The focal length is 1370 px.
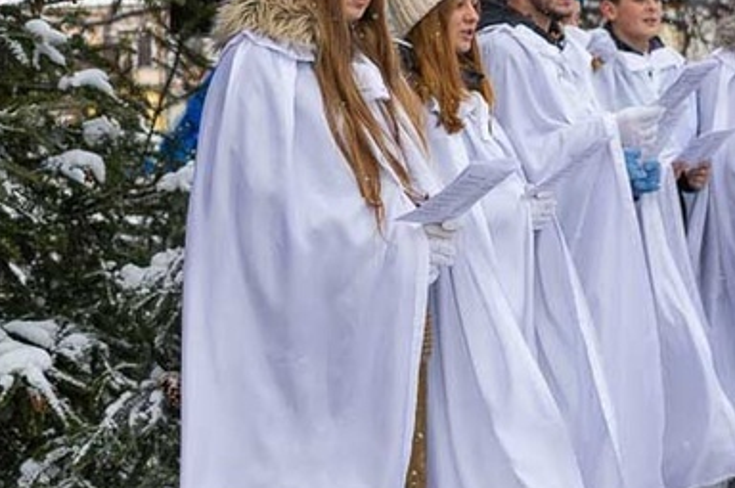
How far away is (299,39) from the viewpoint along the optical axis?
324cm

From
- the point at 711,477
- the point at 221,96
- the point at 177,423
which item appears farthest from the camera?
the point at 711,477

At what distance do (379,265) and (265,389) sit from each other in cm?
40

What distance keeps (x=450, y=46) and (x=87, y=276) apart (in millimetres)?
1304

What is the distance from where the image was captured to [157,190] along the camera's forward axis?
4.20m

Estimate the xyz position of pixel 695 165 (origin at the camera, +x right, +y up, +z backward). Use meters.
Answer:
(1.35, 0.32, -5.57)

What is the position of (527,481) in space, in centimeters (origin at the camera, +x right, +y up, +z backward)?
(39, -58, -333)

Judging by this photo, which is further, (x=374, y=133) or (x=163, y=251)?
(x=163, y=251)

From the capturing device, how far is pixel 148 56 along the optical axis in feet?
15.9

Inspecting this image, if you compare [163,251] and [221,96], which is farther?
[163,251]

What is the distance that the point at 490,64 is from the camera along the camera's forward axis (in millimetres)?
4507

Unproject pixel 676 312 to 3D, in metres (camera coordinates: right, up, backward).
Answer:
(1.17, -0.26, -5.12)

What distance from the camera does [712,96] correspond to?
5837mm

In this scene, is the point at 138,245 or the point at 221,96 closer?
the point at 221,96

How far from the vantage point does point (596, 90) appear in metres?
5.46

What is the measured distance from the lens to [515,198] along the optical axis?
3669 mm

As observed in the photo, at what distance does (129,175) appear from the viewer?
13.8ft

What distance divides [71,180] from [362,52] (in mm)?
1109

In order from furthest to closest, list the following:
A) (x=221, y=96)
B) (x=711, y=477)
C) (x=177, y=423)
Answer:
(x=711, y=477) → (x=177, y=423) → (x=221, y=96)

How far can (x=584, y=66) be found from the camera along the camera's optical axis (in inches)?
199

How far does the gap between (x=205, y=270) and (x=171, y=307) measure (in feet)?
2.55

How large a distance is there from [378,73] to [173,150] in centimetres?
112

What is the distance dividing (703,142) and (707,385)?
0.92 meters
